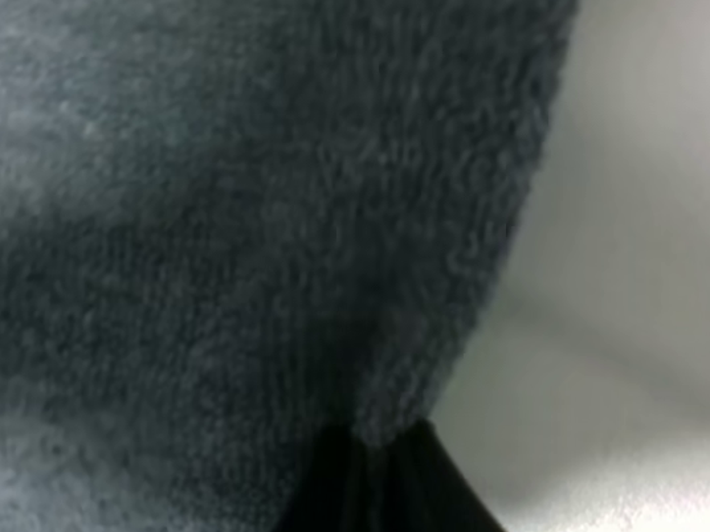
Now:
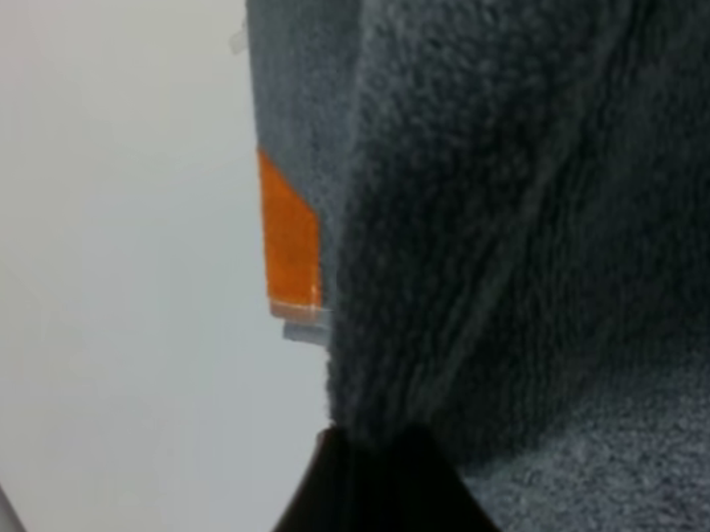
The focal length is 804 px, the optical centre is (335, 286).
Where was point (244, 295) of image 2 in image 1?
out of view
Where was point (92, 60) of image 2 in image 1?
out of view
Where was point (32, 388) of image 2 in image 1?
out of view
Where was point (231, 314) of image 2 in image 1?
out of view
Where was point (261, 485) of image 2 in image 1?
out of view
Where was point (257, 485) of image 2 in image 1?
out of view
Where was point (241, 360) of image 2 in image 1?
out of view
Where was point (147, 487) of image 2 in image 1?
out of view
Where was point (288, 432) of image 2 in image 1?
out of view
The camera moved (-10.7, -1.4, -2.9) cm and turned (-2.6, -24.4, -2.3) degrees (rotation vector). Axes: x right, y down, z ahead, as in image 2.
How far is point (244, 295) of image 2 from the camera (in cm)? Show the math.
Match in image 1: out of view, so can't triangulate
Depth by eye ≈ 23.4 cm
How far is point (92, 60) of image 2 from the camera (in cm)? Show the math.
Match in image 1: out of view, so can't triangulate
Depth by eye ≈ 23.9 cm
